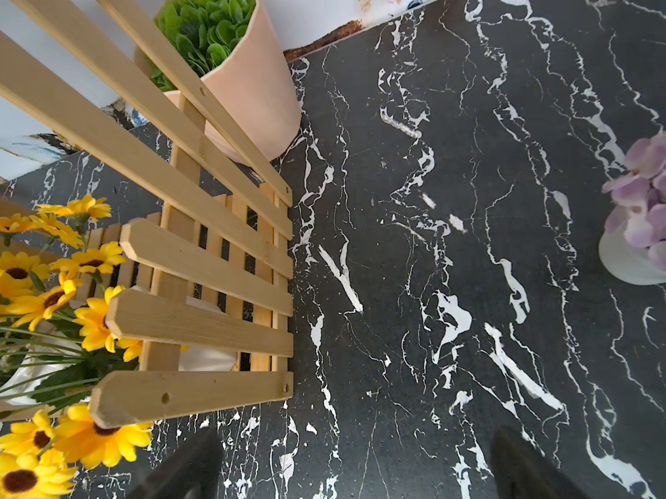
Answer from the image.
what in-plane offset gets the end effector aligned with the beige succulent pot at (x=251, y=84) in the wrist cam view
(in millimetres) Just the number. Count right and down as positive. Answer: -99, -108
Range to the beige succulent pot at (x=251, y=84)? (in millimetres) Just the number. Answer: 273
